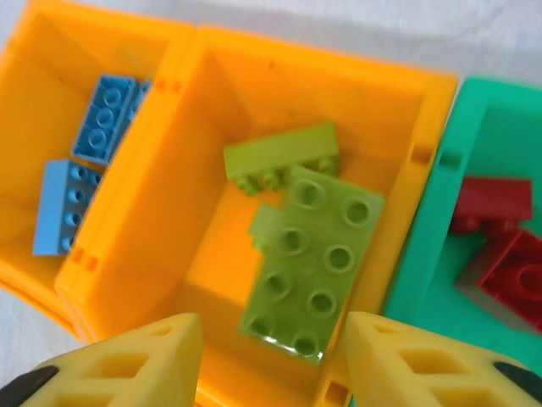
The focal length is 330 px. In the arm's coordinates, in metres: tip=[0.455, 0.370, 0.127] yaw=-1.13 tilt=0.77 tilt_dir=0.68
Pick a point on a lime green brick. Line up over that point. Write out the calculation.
Lime green brick: at (317, 243)
Where the gripper would land: (285, 325)
Error right in the image ~ 0.012 m
Error up in the image ~ 0.026 m
Image right, in the arm's axes = (cos(yaw), sin(yaw)) = (cos(-1.13), sin(-1.13)) = (0.427, -0.904)
Image up, in the arm's axes = (-sin(yaw), cos(yaw)) = (0.904, 0.427)
Move = error right * image right + error up * image up = 0.012 * (0.427, -0.904) + 0.026 * (0.904, 0.427) = (0.029, 0.000) m
Target = tip + move = (0.455, 0.370) + (0.029, 0.000) = (0.484, 0.370) m
Length of the move = sqrt(0.029**2 + 0.000**2) = 0.029 m
Already lined up (within 0.02 m)? 0.029 >= 0.02, so no
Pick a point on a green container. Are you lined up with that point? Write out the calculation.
Green container: at (492, 139)
Where the gripper would land: (285, 325)
Error right in the image ~ 0.084 m
Error up in the image ~ 0.070 m
Image right, in the arm's axes = (cos(yaw), sin(yaw)) = (cos(-1.13), sin(-1.13)) = (0.427, -0.904)
Image up, in the arm's axes = (-sin(yaw), cos(yaw)) = (0.904, 0.427)
Move = error right * image right + error up * image up = 0.084 * (0.427, -0.904) + 0.070 * (0.904, 0.427) = (0.099, -0.046) m
Target = tip + move = (0.455, 0.370) + (0.099, -0.046) = (0.554, 0.324) m
Length of the move = sqrt(0.099**2 + (-0.046)**2) = 0.109 m
Lined up (within 0.02 m)? 0.109 >= 0.02, so no
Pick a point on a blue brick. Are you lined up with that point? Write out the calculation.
Blue brick: at (69, 186)
Where the gripper would land: (285, 325)
Error right in the image ~ -0.154 m
Error up in the image ~ 0.082 m
Image right, in the arm's axes = (cos(yaw), sin(yaw)) = (cos(-1.13), sin(-1.13)) = (0.427, -0.904)
Image up, in the arm's axes = (-sin(yaw), cos(yaw)) = (0.904, 0.427)
Move = error right * image right + error up * image up = -0.154 * (0.427, -0.904) + 0.082 * (0.904, 0.427) = (0.008, 0.174) m
Target = tip + move = (0.455, 0.370) + (0.008, 0.174) = (0.463, 0.544) m
Length of the move = sqrt(0.008**2 + 0.174**2) = 0.174 m
Lined up (within 0.02 m)? 0.174 >= 0.02, so no
